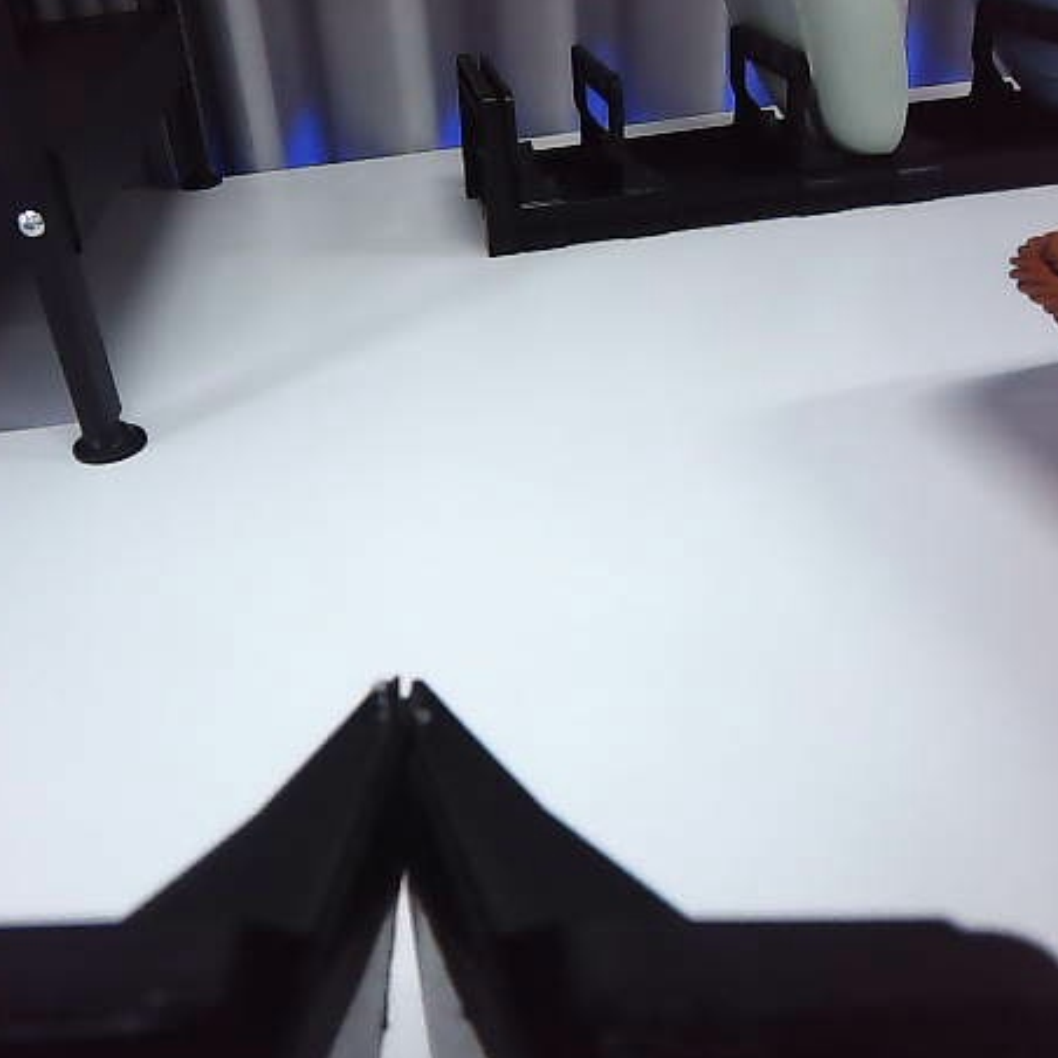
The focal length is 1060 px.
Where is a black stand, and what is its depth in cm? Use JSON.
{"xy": [609, 186], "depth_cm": 56.4}
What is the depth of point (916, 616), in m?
0.294
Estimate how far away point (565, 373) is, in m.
0.437
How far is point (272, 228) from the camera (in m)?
0.630
